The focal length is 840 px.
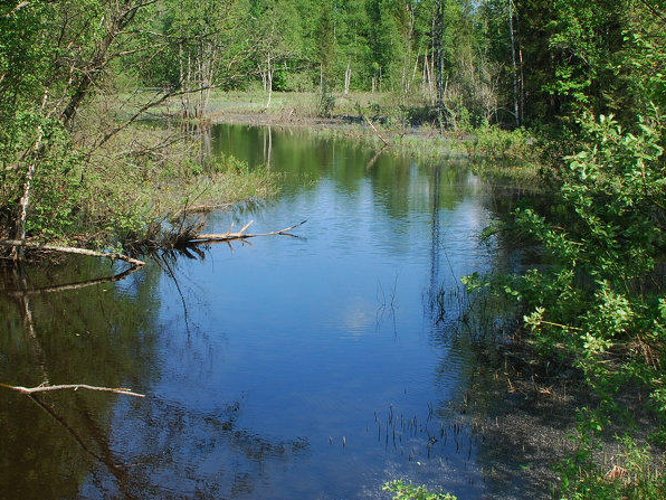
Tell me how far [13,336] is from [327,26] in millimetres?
54842

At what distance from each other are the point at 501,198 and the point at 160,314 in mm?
13433

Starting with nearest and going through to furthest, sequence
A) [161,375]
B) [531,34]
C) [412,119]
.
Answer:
[161,375] < [531,34] < [412,119]

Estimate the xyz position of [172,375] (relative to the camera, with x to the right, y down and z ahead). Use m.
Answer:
(-2.32, 1.79, 11.99)

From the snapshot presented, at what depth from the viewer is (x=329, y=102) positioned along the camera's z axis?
56.6 m

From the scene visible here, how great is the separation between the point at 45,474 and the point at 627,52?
11.2 metres

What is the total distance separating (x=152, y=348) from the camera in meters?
13.1

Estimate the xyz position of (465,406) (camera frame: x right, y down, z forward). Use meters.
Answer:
(1.66, 1.98, 10.93)

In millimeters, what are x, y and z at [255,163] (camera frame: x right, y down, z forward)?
(-3132, -3457, 33152)

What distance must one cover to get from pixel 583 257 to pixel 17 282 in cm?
1353

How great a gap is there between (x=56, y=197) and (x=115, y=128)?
2392 mm

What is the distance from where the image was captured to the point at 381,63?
3014 inches

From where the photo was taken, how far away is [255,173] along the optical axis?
25.8 metres

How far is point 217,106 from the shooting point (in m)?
57.0

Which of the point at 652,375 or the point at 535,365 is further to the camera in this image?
the point at 535,365

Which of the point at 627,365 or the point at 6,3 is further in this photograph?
the point at 6,3

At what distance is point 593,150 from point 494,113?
33.3 m

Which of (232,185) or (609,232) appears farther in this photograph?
(232,185)

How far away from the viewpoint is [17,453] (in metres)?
9.20

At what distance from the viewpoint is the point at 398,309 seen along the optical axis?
600 inches

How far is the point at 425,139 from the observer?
136ft

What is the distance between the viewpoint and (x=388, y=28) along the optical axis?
2827 inches

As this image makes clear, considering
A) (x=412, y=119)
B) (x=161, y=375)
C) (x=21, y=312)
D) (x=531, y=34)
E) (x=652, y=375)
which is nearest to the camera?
(x=652, y=375)
